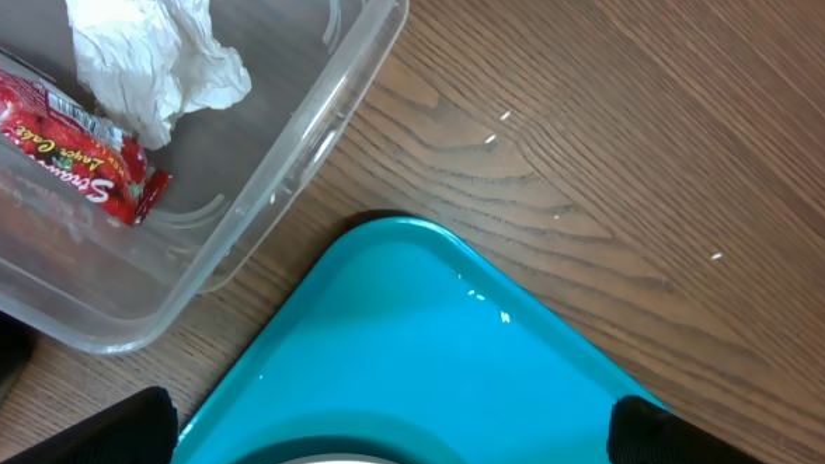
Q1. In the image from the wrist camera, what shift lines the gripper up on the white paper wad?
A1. left: 0.093 m and up: 0.061 m

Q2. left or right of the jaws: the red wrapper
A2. left

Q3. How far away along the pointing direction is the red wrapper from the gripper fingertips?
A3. 0.121 m

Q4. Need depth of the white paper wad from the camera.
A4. 0.177 m

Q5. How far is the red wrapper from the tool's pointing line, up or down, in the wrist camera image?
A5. up: 0.034 m

